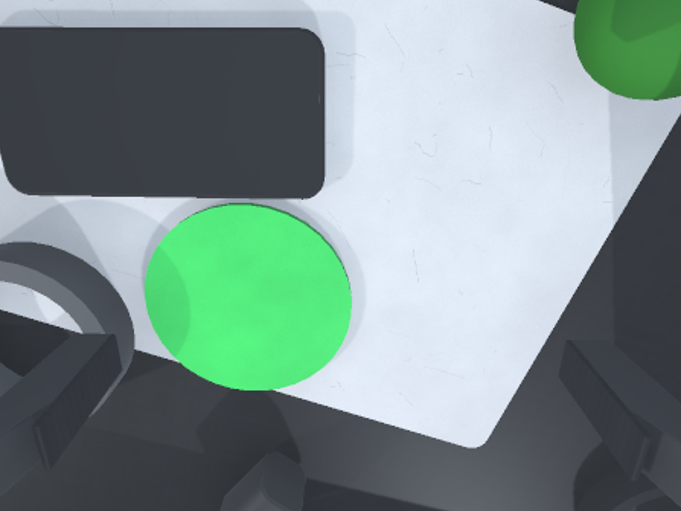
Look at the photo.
Input: Along the gripper's pointing direction, how far is the fingertip plane from the point at x=302, y=101?
Options: 6.6 in | 4.3 in
Output: 4.3 in
Input: what's the in-plane offset to the plug from the tool tip's line
Options: left 1.5 in / up 5.7 in | left 1.5 in / down 5.7 in | right 1.5 in / up 5.7 in | right 1.5 in / down 5.7 in
Output: left 1.5 in / down 5.7 in
Input: How far is the roll of tape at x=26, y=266 displaced sideways from the gripper fingers?
Options: left 5.5 in | right 5.5 in
Output: left 5.5 in
